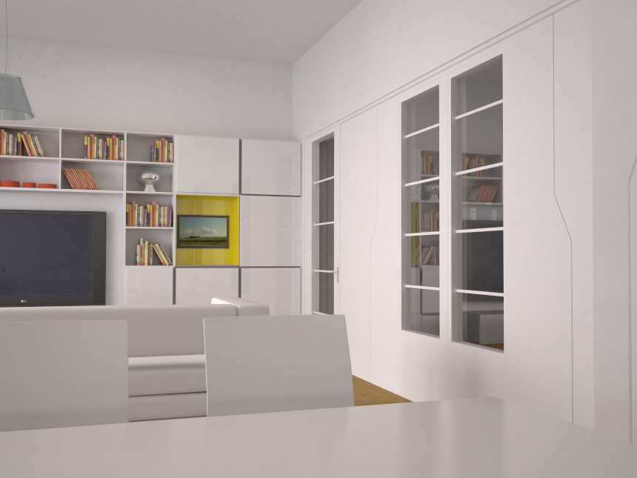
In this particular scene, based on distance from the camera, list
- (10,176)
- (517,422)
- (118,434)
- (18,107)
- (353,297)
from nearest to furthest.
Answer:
(118,434) < (517,422) < (18,107) < (353,297) < (10,176)

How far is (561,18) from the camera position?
141 inches

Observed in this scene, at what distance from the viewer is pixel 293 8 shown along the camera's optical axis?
631 centimetres

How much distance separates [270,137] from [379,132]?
2.57 meters

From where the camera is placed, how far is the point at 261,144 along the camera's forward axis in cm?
760

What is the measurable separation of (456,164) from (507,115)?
673 mm

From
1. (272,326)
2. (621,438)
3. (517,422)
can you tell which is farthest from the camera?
(621,438)

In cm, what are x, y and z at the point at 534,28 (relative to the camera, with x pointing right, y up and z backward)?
(123, 120, -380)

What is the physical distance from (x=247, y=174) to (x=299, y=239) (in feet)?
3.19

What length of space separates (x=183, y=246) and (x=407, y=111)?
3.37 meters

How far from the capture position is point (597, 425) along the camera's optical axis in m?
3.09

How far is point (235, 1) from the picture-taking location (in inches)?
241

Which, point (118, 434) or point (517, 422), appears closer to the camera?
point (118, 434)

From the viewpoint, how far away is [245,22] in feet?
21.9

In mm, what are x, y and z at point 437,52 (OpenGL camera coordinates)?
(865, 1360, -4828)

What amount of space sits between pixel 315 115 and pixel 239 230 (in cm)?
156

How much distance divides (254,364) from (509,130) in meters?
2.60

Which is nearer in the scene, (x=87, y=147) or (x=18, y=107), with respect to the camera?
(x=18, y=107)

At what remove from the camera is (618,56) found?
300 cm

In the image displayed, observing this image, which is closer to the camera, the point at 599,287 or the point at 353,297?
the point at 599,287

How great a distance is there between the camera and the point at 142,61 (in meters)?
7.54

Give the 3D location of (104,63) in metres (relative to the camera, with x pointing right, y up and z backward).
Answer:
(-2.43, 2.00, -7.40)

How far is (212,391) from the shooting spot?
197 cm
